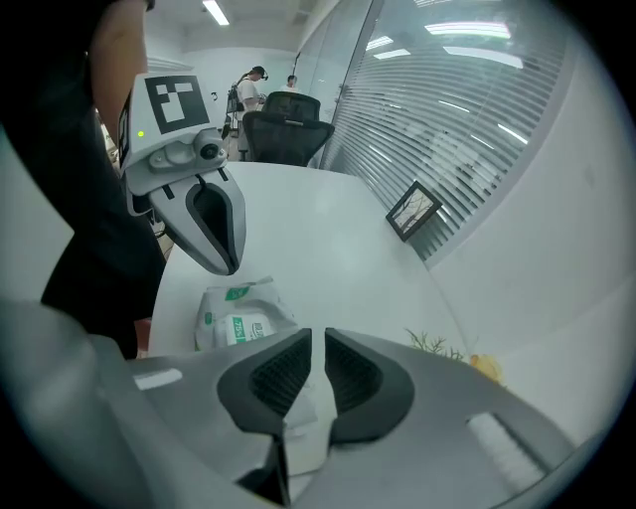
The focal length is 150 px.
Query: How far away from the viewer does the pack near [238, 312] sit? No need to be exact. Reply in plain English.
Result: It's about 17 centimetres away.
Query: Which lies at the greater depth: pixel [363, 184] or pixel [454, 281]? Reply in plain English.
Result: Pixel [363, 184] lies farther out.
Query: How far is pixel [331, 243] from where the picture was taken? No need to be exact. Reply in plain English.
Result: It's 35 centimetres away.
